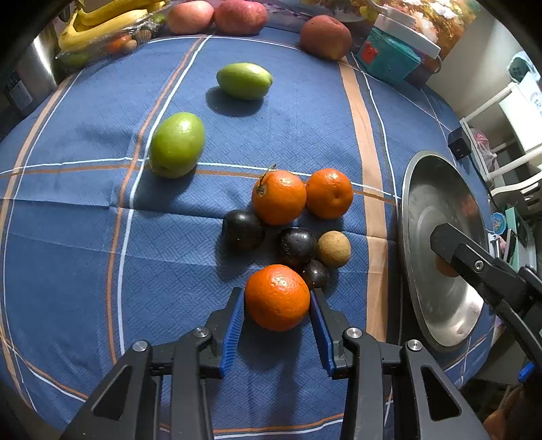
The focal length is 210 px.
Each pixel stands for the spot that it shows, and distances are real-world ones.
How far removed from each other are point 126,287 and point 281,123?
18.0 centimetres

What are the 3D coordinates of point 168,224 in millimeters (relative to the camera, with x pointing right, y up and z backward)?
(-72, 10, -128)

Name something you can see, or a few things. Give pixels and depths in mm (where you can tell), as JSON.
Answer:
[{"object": "small brown fruit", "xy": [333, 249], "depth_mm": 132}, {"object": "blue checked tablecloth", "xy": [85, 237]}]

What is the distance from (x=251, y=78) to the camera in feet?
0.450

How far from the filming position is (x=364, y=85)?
21.3 centimetres

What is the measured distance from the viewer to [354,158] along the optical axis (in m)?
0.174

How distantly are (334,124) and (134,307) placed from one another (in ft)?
0.760

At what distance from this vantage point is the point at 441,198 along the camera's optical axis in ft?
0.681

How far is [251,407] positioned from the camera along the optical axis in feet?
0.378

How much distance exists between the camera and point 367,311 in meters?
0.152

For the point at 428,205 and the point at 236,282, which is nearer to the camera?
the point at 236,282

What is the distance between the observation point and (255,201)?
12.8 cm

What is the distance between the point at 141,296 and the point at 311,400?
149 mm

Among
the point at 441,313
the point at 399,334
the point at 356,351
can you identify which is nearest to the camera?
the point at 356,351

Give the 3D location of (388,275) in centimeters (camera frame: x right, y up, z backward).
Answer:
(10.1, -3.2, -16.3)

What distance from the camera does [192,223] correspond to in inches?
5.23

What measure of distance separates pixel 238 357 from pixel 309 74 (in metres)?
0.292

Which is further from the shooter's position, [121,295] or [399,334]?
[399,334]
